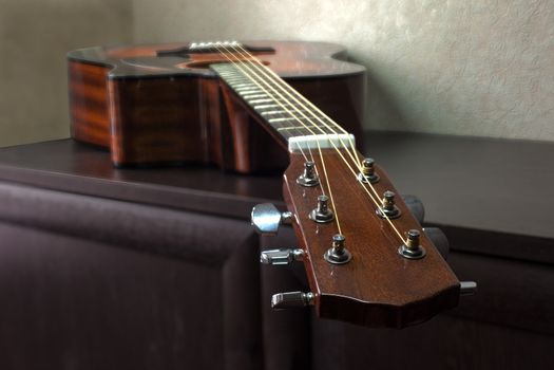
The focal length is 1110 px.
range to the brown acoustic guitar at x=271, y=136 - 5 ft
